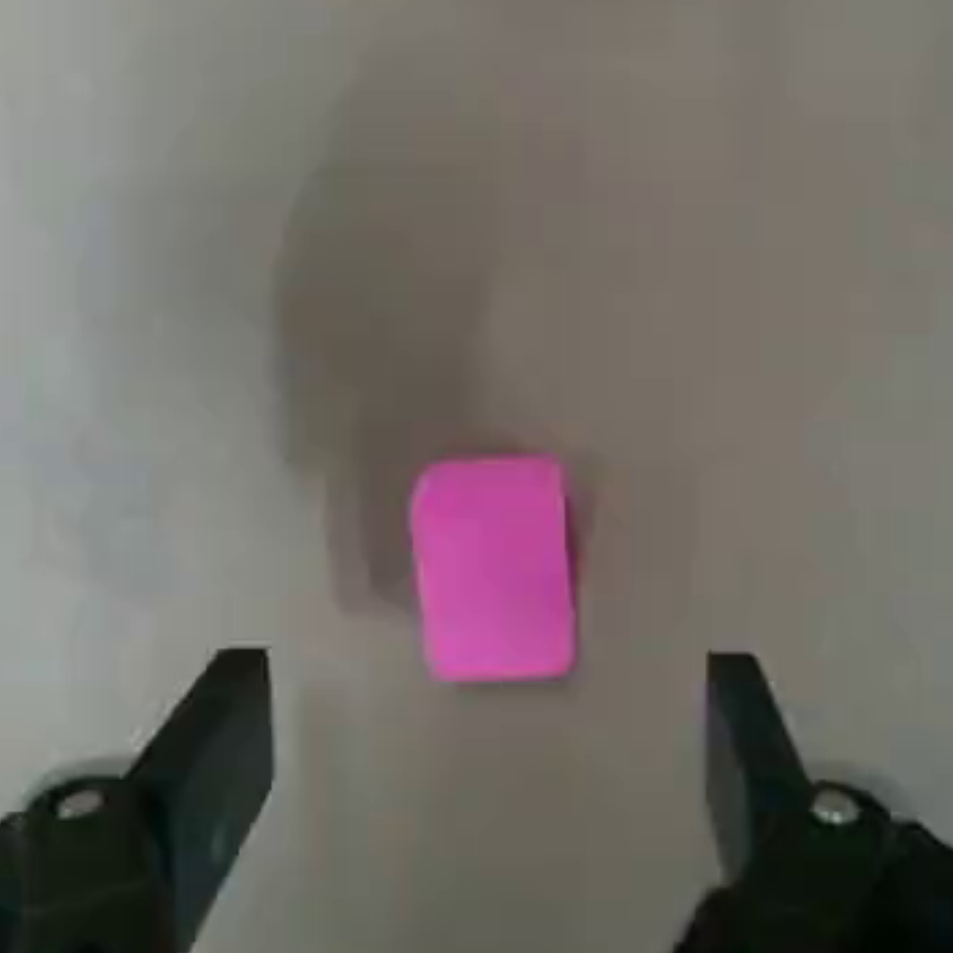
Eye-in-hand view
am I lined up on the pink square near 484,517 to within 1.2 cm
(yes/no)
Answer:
No
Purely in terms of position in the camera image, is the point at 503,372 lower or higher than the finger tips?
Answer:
Higher
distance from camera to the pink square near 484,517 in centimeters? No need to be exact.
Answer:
16 cm
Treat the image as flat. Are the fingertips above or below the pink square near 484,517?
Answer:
Below
